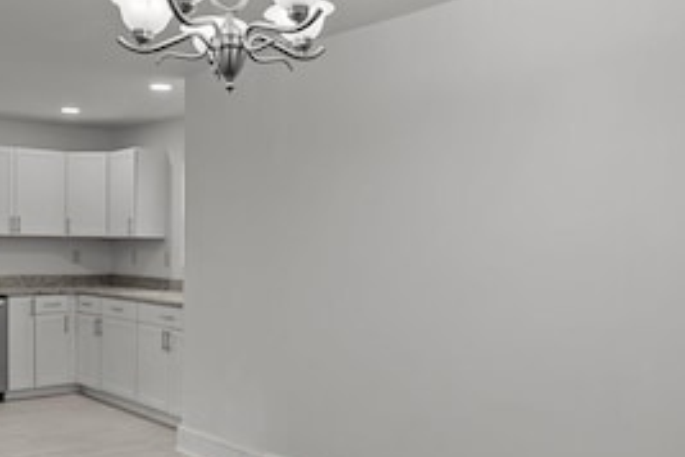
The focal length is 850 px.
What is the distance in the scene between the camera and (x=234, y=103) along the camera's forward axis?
4.82 metres

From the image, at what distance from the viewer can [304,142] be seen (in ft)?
14.4

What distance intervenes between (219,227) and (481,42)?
1960 mm

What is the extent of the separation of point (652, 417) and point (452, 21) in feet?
5.90

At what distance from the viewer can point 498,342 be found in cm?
350

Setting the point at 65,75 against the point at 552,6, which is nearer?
the point at 552,6

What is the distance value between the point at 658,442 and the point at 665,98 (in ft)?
3.89

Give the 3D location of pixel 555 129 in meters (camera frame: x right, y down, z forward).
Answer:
(0.80, -0.37, 3.35)

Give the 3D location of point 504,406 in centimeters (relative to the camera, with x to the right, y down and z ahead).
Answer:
(65, 73, 346)

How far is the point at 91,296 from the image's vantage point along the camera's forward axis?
687 cm

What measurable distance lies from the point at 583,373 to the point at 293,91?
2098mm

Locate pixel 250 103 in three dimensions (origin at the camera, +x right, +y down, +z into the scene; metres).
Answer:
(-0.52, -0.68, 4.71)

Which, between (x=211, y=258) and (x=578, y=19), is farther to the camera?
(x=211, y=258)

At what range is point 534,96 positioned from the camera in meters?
3.42

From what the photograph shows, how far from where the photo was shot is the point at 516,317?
11.3 feet

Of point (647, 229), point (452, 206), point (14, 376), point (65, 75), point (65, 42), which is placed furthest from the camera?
point (14, 376)

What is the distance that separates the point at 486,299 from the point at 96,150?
5228 mm

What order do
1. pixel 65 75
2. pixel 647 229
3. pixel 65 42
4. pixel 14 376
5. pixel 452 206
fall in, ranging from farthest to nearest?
pixel 14 376 → pixel 65 75 → pixel 65 42 → pixel 452 206 → pixel 647 229

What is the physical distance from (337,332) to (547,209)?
4.25 ft

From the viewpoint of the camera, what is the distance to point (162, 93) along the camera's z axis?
5.90 m

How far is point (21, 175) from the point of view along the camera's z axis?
6.92 metres

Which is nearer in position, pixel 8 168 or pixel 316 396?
pixel 316 396

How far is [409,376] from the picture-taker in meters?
3.83
